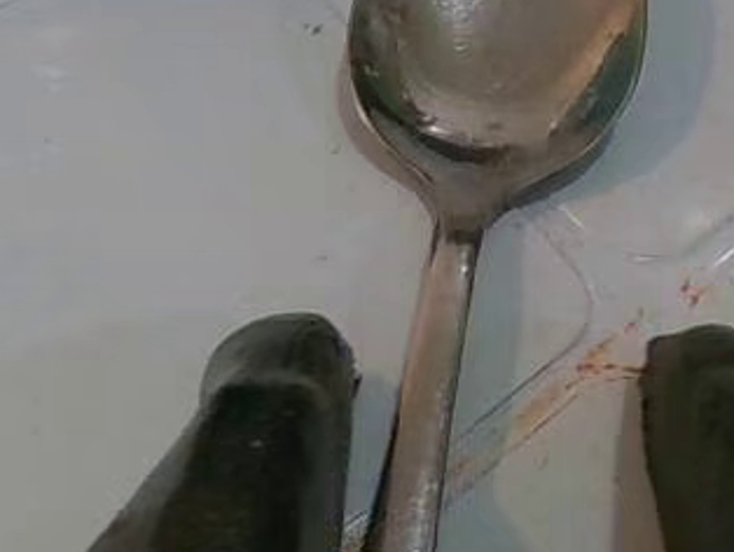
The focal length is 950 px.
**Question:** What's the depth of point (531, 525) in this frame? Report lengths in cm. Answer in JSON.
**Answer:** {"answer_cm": 9.7}

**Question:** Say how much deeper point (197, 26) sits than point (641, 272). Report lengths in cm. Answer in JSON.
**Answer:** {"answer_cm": 3.0}

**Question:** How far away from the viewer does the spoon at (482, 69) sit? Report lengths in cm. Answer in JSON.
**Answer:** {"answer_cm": 12.5}

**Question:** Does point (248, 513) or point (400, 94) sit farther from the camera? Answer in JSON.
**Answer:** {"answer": "point (400, 94)"}

